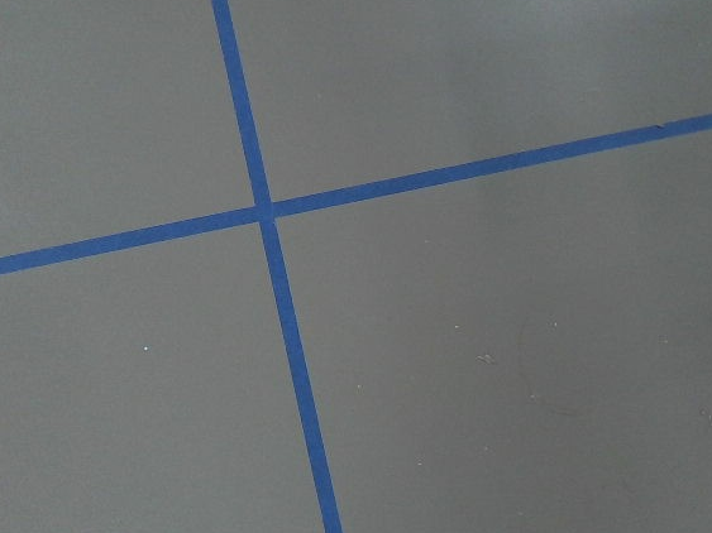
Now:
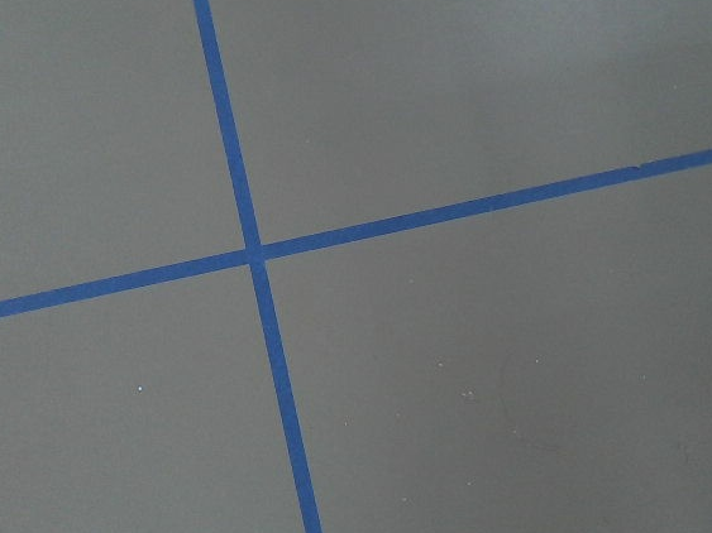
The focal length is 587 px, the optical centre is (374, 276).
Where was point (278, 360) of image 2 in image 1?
[289, 321]
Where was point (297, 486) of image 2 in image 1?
[309, 451]
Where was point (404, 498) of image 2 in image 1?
[418, 463]
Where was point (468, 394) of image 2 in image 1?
[485, 357]
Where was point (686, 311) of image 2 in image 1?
[708, 274]
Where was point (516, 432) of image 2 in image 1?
[534, 397]
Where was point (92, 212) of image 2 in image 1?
[96, 167]
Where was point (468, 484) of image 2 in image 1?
[484, 449]
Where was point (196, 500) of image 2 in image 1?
[204, 464]
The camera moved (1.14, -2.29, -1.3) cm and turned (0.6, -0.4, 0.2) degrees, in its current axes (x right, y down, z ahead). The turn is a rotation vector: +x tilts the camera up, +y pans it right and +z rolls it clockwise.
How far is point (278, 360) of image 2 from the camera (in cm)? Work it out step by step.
Same point in image 1: (289, 321)
Lens distortion: small
Corrected for the turn = (289, 321) rotated by (-0.6, 0.4, -0.2) degrees = (293, 327)
Shift in y = 327 - 360 = -33 px
Pixels from centre = 327 - 276 = 51 px
Depth = (focal length * move down - pixels from centre * move ahead) / shift = (587 * (-2.29) - 51 * (-1.3)) / (-33) = (-1344.23 - (-66.3)) / (-33) = -1277.93 / (-33) = 38.7 cm
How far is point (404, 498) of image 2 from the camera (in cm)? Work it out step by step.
Same point in image 1: (418, 463)
Lens distortion: small
Corrected for the turn = (418, 463) rotated by (-0.6, 0.4, -0.2) degrees = (423, 470)
Shift in y = 470 - 498 = -28 px
Pixels from centre = 470 - 276 = 194 px
Depth = (focal length * move down - pixels from centre * move ahead) / shift = (587 * (-2.29) - 194 * (-1.3)) / (-28) = (-1344.23 - (-252.2)) / (-28) = -1092.03 / (-28) = 39.0 cm
